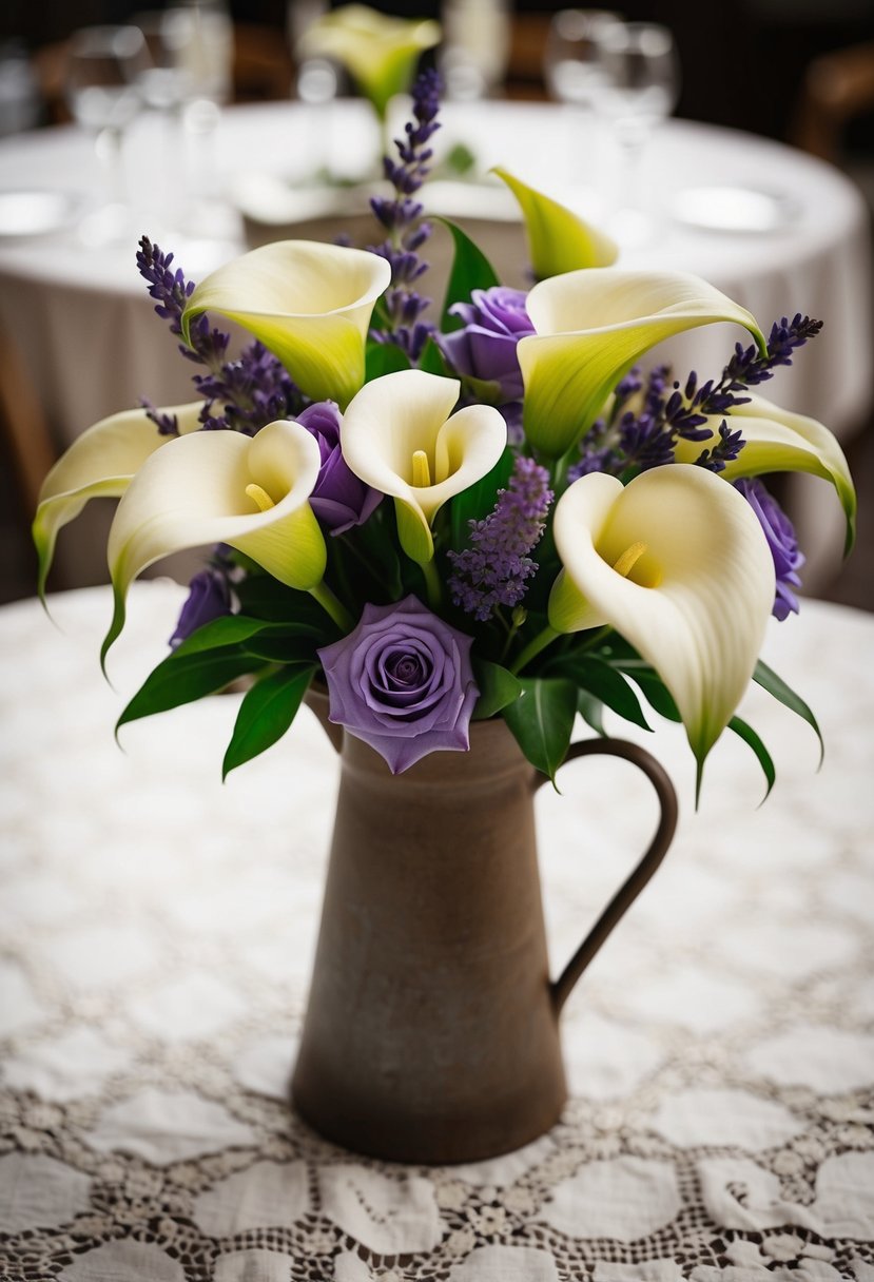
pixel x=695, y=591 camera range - 34.2 inches.
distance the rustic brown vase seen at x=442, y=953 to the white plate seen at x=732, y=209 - 67.5 inches.
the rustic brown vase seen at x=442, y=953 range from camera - 40.3 inches.
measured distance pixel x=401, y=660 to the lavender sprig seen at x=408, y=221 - 9.3 inches.
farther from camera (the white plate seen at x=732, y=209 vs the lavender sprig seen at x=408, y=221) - The white plate.
